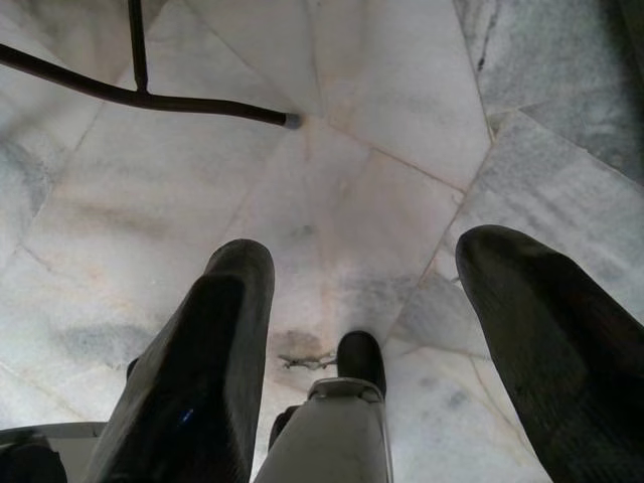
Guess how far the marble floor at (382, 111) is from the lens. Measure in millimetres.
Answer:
668 millimetres
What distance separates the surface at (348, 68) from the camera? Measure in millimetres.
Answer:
682 millimetres
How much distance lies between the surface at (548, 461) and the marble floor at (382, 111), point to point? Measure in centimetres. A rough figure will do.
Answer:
65 centimetres
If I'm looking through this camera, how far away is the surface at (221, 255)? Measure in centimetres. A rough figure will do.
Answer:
9 centimetres
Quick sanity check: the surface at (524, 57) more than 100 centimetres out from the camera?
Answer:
Nope
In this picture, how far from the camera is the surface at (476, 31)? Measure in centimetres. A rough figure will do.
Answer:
67 centimetres
